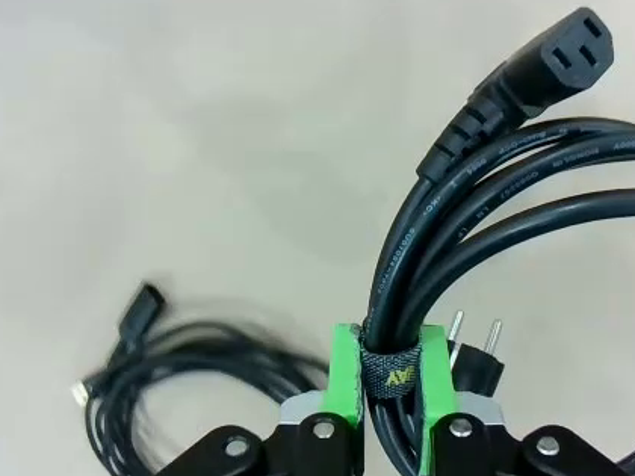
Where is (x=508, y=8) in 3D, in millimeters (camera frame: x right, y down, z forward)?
(97, -119, 253)

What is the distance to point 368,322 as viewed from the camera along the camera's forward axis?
135mm

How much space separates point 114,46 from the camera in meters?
0.262

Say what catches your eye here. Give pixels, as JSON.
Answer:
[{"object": "black cable", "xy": [593, 135]}]

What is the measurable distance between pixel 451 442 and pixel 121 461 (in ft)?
0.925

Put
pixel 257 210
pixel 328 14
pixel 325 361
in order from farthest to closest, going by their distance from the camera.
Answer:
1. pixel 325 361
2. pixel 257 210
3. pixel 328 14

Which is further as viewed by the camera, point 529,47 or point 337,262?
point 337,262

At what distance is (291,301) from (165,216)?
0.081m

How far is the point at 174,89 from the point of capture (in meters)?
0.268

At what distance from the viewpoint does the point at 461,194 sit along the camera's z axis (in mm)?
125

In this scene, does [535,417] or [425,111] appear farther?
[535,417]

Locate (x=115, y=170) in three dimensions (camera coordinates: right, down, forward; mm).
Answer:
(-109, -36, 279)

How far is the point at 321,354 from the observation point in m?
0.303

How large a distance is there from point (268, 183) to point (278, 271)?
0.047 metres

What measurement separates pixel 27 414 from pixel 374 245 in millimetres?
257

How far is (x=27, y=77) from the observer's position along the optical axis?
26.7cm

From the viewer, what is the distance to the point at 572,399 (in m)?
0.310

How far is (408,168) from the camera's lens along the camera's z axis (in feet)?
0.906
